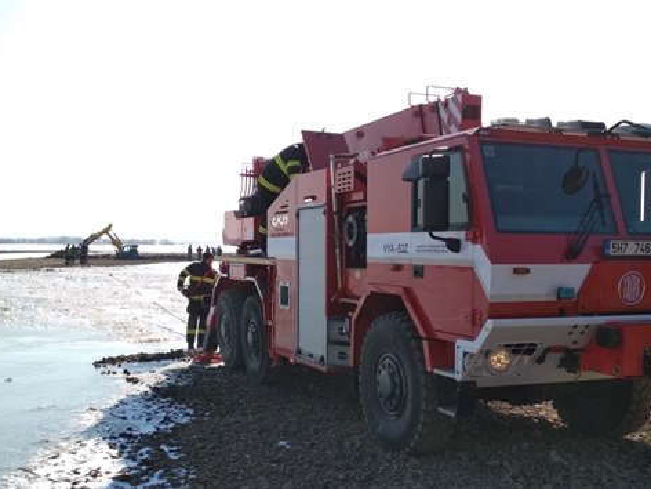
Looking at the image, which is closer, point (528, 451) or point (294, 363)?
point (528, 451)

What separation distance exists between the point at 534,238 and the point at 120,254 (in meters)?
53.0

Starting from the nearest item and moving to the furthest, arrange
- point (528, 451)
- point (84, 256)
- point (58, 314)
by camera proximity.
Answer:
point (528, 451)
point (58, 314)
point (84, 256)

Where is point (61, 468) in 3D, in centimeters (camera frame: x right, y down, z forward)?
(-211, 180, 597)

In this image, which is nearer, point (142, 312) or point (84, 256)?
point (142, 312)

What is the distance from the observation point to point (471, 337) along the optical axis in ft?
16.1

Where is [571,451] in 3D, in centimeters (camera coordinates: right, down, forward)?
(196, 164, 580)

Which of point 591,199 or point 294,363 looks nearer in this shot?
point 591,199

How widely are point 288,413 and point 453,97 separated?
353cm

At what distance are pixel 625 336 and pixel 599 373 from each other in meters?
0.48

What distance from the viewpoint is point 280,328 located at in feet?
27.3

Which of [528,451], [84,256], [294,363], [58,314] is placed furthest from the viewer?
[84,256]

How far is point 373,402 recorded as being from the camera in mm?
6150

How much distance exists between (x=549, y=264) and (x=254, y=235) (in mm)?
5478

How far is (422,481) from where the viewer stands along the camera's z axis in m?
5.21

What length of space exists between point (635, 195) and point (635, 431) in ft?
6.91

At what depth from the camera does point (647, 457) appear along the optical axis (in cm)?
571

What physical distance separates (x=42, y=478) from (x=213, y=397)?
9.28 feet

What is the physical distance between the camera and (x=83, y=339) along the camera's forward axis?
13.3m

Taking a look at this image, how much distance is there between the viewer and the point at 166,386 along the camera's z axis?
29.6ft

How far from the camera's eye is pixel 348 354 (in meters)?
6.86

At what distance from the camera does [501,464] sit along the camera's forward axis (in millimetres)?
5463

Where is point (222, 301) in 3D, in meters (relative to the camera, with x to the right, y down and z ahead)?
(-1.45, 0.81, 10.48)
